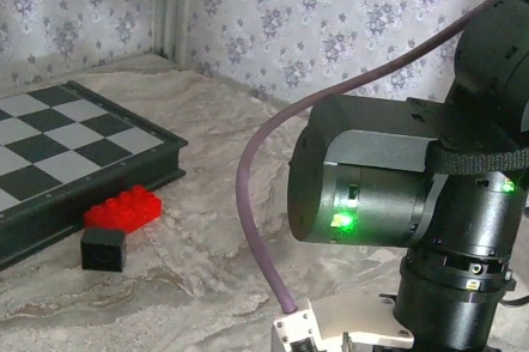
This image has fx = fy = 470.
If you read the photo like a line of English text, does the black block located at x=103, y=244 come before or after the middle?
Before
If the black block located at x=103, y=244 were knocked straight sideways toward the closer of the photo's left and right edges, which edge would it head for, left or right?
Left
